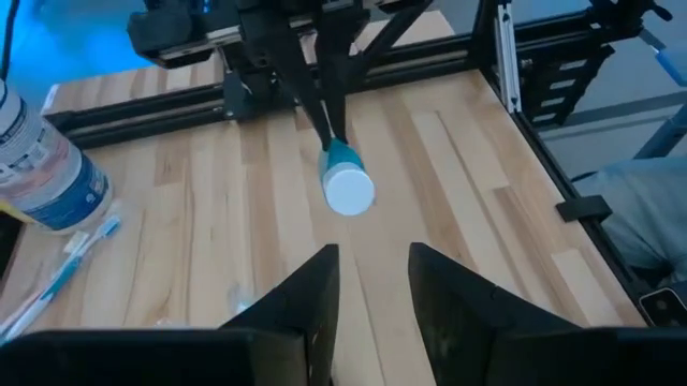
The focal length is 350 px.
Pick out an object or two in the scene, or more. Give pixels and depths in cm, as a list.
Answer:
- white cap [349,192]: 16.1 cm

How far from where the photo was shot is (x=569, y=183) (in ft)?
1.472

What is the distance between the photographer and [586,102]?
170.1 cm

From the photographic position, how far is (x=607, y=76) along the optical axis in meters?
1.789

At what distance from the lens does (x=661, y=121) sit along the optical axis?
1593mm

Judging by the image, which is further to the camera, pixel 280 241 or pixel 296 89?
pixel 280 241

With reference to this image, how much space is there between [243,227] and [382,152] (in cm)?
22.0

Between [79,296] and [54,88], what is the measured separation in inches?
17.86

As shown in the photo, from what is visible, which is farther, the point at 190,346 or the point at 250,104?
the point at 250,104

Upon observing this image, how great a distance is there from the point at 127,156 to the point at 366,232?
39.8cm

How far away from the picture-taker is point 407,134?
519mm

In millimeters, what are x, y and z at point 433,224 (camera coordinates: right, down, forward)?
(109, 36, 434)

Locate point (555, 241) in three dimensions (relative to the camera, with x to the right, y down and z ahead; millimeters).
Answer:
(248, 54, 408)

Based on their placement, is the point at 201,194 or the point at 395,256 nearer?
the point at 395,256

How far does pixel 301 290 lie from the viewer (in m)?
0.072

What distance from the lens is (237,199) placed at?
47.8 centimetres

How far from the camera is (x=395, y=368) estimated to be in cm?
35.0

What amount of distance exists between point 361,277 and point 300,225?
105mm
